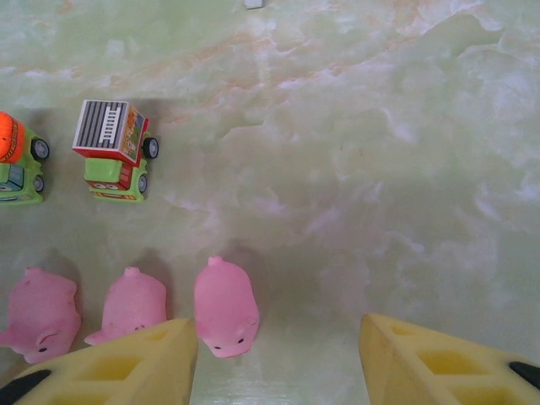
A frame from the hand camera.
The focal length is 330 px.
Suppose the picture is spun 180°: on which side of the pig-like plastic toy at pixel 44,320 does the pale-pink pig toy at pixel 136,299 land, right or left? Left.
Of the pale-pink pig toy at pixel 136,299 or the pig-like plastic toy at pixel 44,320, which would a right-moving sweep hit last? The pale-pink pig toy.
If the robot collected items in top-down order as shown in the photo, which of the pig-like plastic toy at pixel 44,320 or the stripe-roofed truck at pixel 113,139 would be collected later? The pig-like plastic toy.
